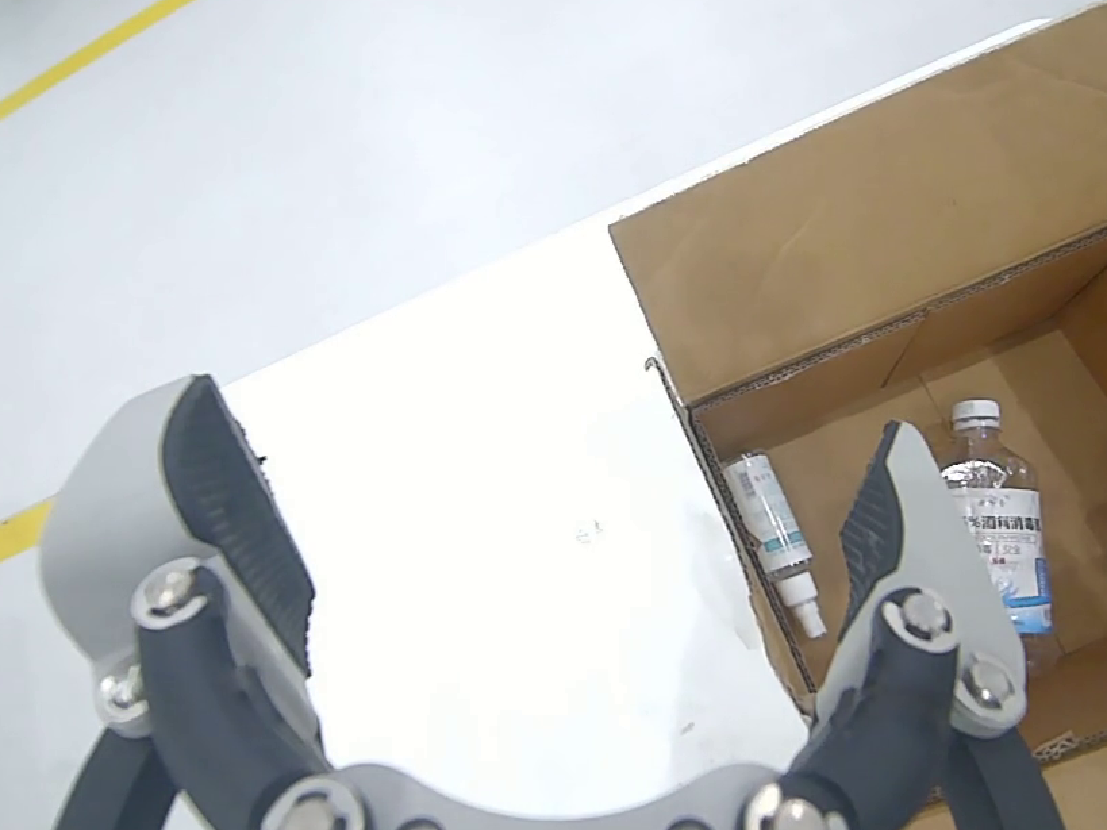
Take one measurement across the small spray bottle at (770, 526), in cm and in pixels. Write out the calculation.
Actual span: about 13.9 cm
Edge pixels: (739, 457), (821, 637)
Span in pixels = sqrt((821 - 739)^2 + (637 - 457)^2) = 198 px
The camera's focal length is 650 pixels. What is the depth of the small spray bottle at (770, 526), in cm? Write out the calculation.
Distance from the camera = focal length * actual span / span in pixels = 650 * 13.9 / 198 = 45.6 cm
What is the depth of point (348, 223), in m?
1.485
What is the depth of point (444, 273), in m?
1.386
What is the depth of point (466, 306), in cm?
62.5
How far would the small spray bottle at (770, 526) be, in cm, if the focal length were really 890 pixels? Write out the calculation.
Distance from the camera = focal length * actual span / span in pixels = 890 * 13.9 / 198 = 62.5 cm
